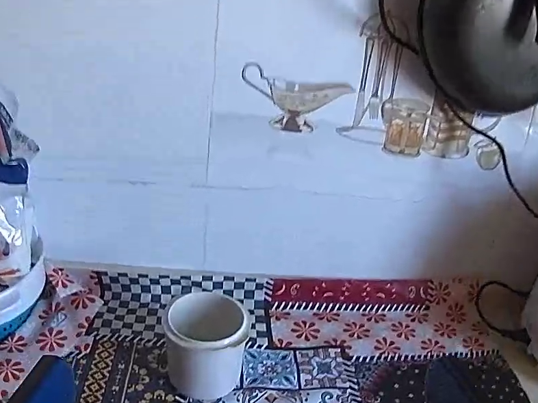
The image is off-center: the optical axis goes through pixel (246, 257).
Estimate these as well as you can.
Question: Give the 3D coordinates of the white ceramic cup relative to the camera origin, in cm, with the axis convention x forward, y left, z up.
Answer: (39.9, 4.2, -10.2)

